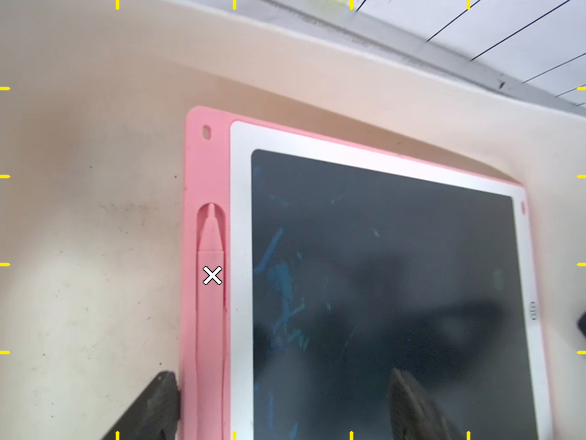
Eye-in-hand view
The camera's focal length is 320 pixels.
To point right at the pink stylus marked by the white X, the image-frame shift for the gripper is up.
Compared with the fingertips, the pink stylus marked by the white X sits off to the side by two centimetres to the left.
